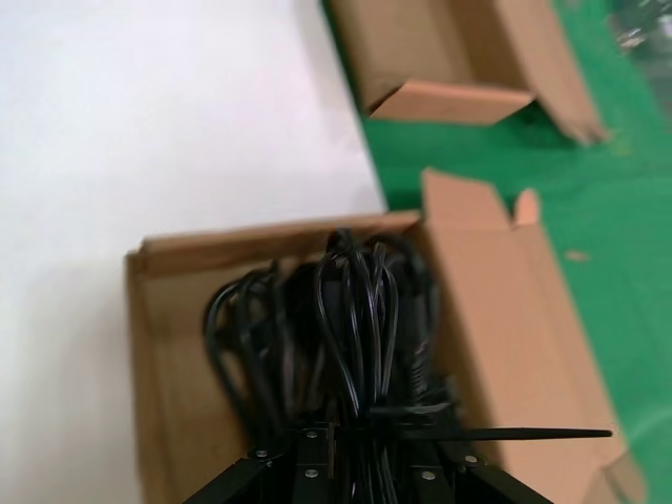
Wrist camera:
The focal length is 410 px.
Need depth of the empty box located at x=452, y=100 from the camera. A rough figure will do. Tell me briefly. It's about 14 inches away.
Which has the larger depth value, the point at x=22, y=58 or the point at x=655, y=98? Tell me briefly. The point at x=655, y=98 lies farther out.
For this image, determine the depth of the point at x=565, y=40. A rough figure will do. Tell me briefly. 23 inches, roughly.
